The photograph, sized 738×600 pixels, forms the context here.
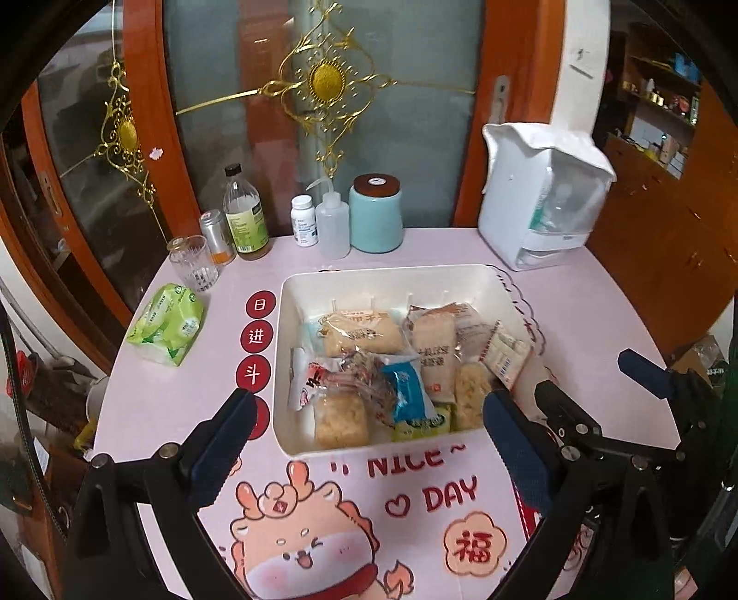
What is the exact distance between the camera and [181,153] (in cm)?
40.5

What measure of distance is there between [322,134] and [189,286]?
15.14 inches

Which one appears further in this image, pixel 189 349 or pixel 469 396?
pixel 189 349

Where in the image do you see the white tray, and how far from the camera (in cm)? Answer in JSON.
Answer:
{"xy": [295, 323], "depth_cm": 39.8}

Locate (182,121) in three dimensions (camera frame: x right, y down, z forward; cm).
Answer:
(-35.6, -37.2, 36.8)

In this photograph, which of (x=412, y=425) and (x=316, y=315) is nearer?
(x=412, y=425)

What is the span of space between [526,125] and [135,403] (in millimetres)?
784

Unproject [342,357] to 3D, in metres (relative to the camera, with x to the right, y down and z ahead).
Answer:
(-0.029, 0.053, 0.336)

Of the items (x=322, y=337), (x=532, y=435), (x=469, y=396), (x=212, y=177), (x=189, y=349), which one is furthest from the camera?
(x=212, y=177)

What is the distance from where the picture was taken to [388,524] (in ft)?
0.837

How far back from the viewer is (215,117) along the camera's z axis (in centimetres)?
38.7

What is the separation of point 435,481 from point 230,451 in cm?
28.5

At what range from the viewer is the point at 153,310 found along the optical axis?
367 millimetres

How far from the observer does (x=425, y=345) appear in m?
0.358

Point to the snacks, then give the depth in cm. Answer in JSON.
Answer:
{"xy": [394, 369], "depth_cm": 33.0}

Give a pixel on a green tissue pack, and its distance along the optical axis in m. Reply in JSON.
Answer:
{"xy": [169, 323], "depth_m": 0.383}

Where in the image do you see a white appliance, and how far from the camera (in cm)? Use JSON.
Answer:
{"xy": [544, 194], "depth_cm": 41.2}

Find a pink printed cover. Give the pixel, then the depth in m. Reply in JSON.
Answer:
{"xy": [193, 401], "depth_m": 0.342}

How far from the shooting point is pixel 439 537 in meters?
0.242

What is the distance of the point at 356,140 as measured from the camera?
48.5 cm

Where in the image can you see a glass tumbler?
(193, 263)

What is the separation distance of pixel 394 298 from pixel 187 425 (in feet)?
1.189

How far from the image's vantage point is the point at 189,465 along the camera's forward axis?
6.2 cm
